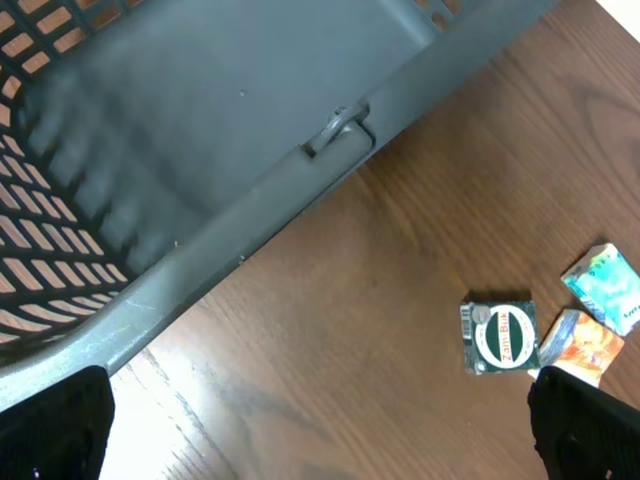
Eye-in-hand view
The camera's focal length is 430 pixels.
Which side of the frame, left or right, would you cut away to lose the green packet near x=499, y=324 while keeping the mint-green packet near x=600, y=279?
left

Turning the picture a quarter turn counterclockwise, is the mint-green packet near x=600, y=279 then above or below the green packet near x=499, y=324?
above

